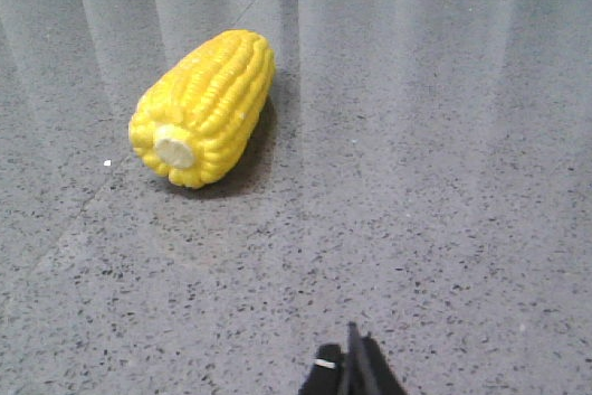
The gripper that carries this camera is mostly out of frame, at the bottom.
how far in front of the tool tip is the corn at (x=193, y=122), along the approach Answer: 14.6 centimetres
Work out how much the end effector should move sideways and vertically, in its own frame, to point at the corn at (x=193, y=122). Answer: left 6.9 centimetres, then up 3.1 centimetres
